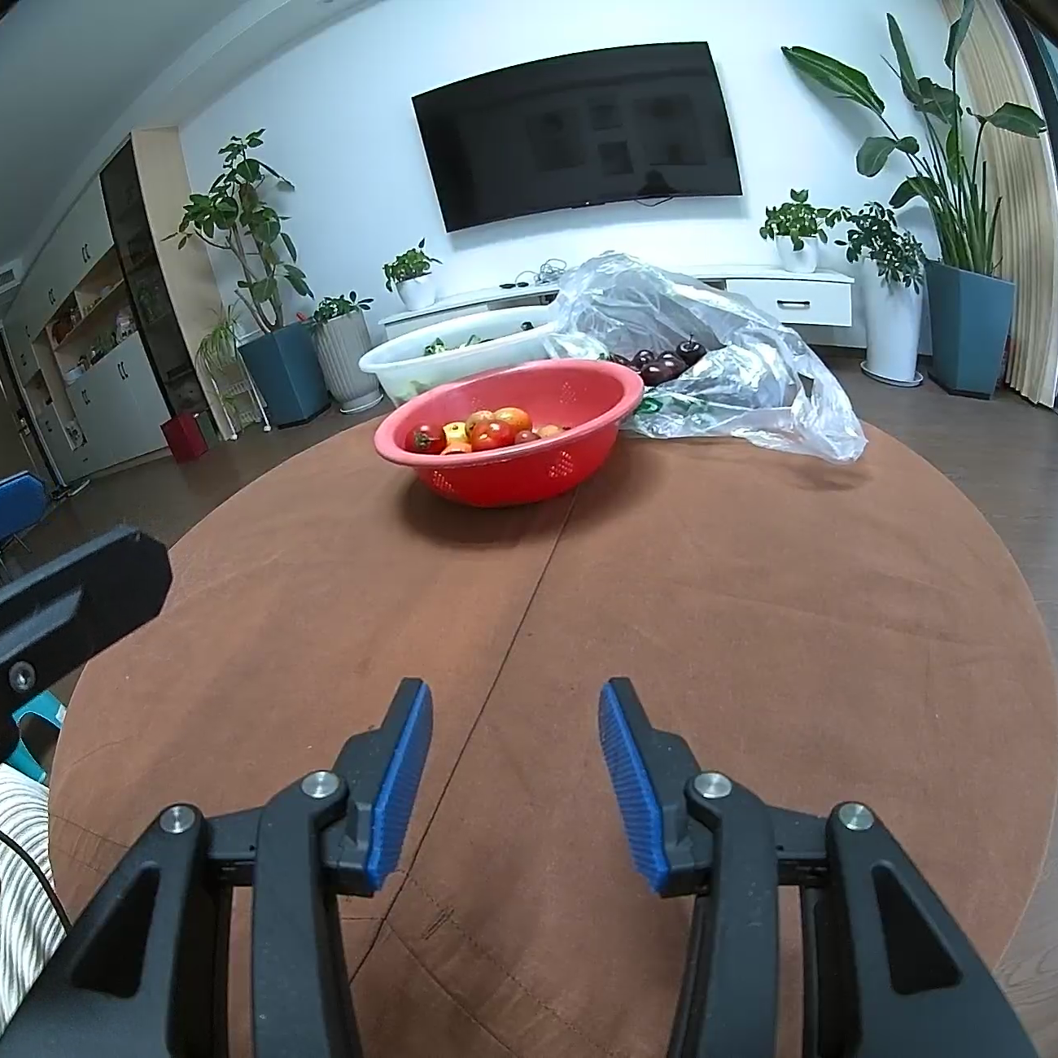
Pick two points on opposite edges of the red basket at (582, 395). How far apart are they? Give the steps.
True size ~ 14.8 cm
Edge pixels: (392, 462), (631, 411)
Size in pixels = sqrt((631 - 392)**2 + (462 - 411)**2) = 244 px
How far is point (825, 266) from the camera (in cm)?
148.1
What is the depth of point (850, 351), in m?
1.769
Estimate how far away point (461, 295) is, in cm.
209.3
